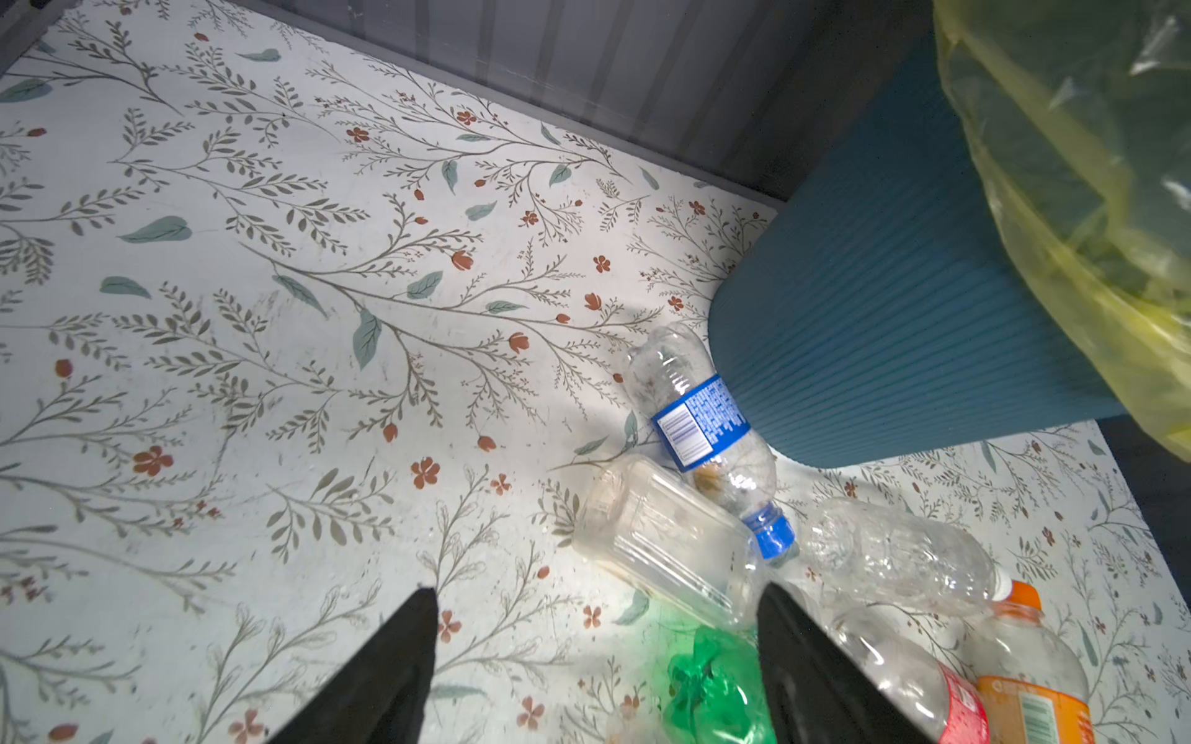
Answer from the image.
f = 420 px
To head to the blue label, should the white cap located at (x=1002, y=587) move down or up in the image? Up
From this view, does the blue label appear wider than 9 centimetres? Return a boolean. False
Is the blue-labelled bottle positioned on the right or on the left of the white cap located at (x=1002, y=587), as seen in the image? Left
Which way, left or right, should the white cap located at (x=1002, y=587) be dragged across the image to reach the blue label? Left
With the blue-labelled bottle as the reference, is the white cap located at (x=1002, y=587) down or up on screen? Down
